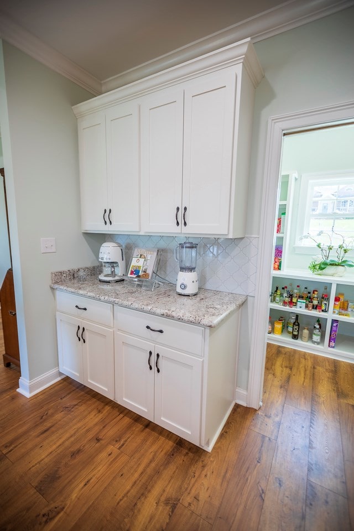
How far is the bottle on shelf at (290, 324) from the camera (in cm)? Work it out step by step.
Opposite edges: (292, 314), (288, 334)
Physical span ≈ 26.3 cm
Apparent span = √((292 − 288)² + (334 − 314)²) = 20 px
Focal length ≈ 230 px
Depth = focal length × physical span / apparent span = 230 × 26.3 / 20 = 302.4 cm
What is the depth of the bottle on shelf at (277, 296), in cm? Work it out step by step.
Opposite edges: (278, 286), (276, 303)
Physical span ≈ 21.8 cm
Apparent span = √((278 − 276)² + (303 − 286)²) = 17 px
Depth = focal length × physical span / apparent span = 230 × 21.8 / 17 = 294.9 cm
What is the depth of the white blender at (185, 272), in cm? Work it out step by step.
Opposite edges: (186, 241), (186, 295)
Physical span ≈ 39.2 cm
Apparent span = 295 − 241 = 54 px
Depth = focal length × physical span / apparent span = 230 × 39.2 / 54 = 167.0 cm
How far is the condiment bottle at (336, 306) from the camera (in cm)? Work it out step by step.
Opposite edges: (337, 296), (335, 314)
Physical span ≈ 20.6 cm
Apparent span = √((337 − 335)² + (314 − 296)²) = 18 px
Depth = focal length × physical span / apparent span = 230 × 20.6 / 18 = 263.2 cm
